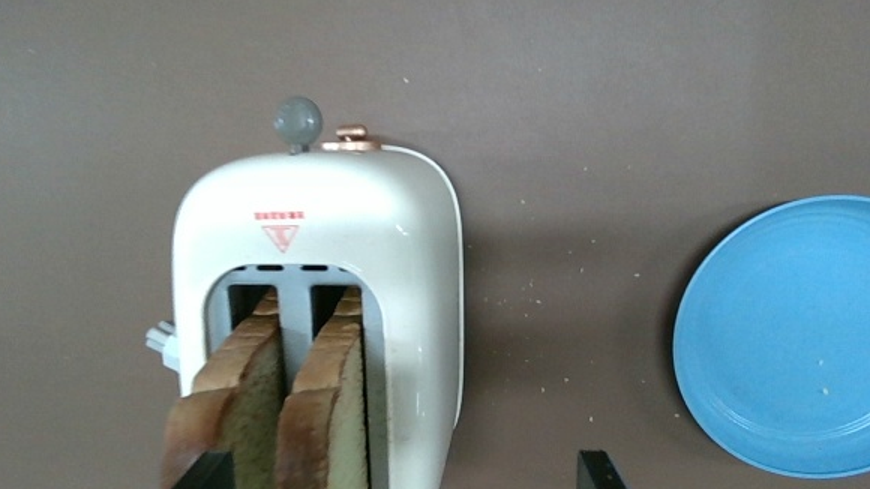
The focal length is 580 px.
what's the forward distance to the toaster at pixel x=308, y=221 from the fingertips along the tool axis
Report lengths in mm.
109mm
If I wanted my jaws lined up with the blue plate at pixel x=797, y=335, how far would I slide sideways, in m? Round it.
right by 0.26m
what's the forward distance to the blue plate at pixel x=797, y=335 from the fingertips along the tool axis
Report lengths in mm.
239mm
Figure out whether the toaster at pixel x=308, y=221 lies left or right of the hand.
left
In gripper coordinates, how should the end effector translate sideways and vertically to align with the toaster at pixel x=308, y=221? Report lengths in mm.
left by 52mm, up by 63mm
